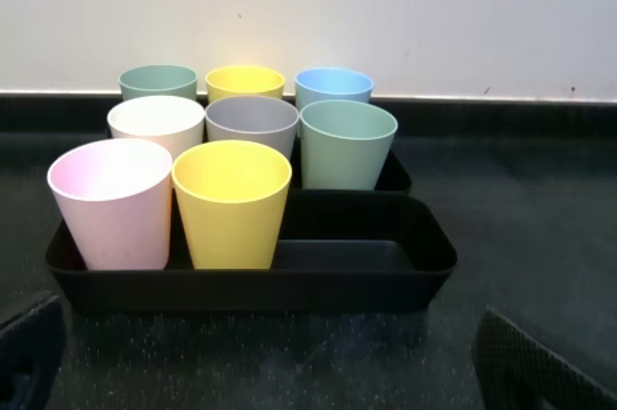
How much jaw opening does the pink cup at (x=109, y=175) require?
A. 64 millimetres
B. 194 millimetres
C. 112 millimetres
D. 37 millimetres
A
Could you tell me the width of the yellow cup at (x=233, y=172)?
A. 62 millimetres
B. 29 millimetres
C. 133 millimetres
A
